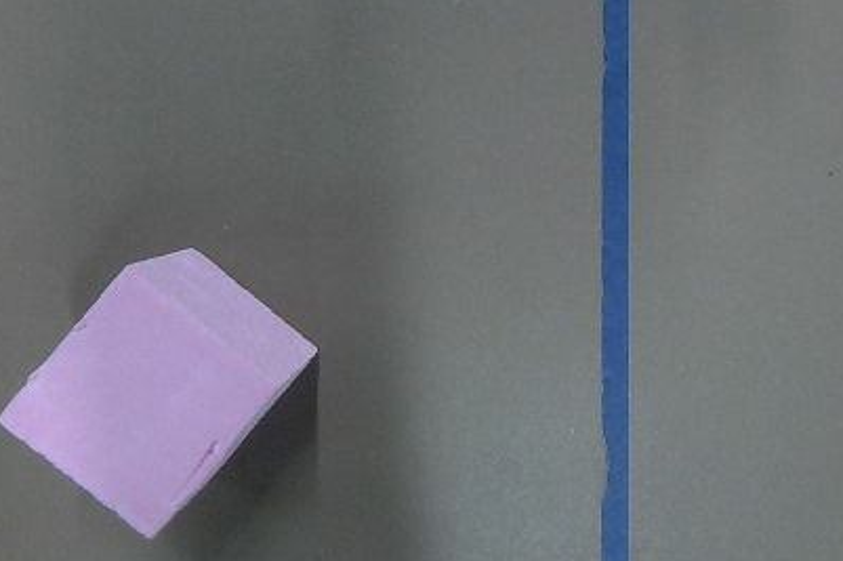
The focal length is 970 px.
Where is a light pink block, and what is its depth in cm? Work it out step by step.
Location: (175, 362)
Edges: (76, 479), (239, 287)
Apparent size = √((239 − 76)² + (479 − 287)²) = 252 px
True size ≈ 7.9 cm
Depth = focal length × true size ÷ apparent size = 970 × 7.9 ÷ 252 = 30.4 cm
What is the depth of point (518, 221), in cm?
36.0
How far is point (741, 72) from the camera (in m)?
0.362
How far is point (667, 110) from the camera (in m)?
0.361
